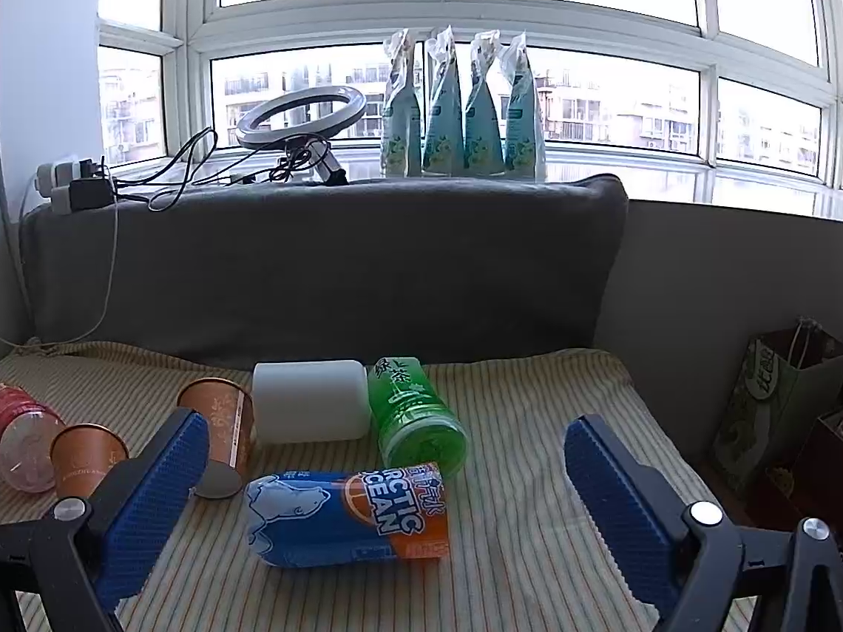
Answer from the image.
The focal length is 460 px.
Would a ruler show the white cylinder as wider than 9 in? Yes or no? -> No
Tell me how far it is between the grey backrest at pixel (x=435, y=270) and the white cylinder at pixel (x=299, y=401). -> Around 9 in
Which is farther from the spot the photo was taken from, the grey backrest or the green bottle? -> The grey backrest
